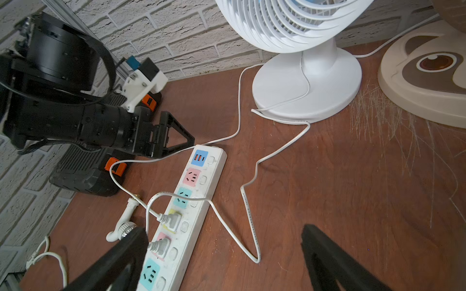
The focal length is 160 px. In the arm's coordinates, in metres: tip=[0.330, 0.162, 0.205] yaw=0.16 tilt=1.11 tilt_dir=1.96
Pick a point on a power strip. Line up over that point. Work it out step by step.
Power strip: at (164, 268)
Going straight down, the gripper lands at: (283, 253)
Error right in the picture: about -0.188 m
Error up in the picture: about -0.018 m
Picture right, in the arm's axes = (cos(yaw), sin(yaw)) = (cos(0.16), sin(0.16)) = (0.987, 0.159)
Picture up, in the arm's axes = (-sin(yaw), cos(yaw)) = (-0.159, 0.987)
Move = error right * picture right + error up * picture up = -0.188 * (0.987, 0.159) + (-0.018) * (-0.159, 0.987) = (-0.183, -0.048) m
New position = tip + move = (0.330, 0.162) + (-0.183, -0.048) = (0.147, 0.114) m
Length of the move = sqrt((-0.183)^2 + (-0.048)^2) = 0.189 m
Lined up before moving (within 0.02 m)? 0.189 >= 0.02, so no
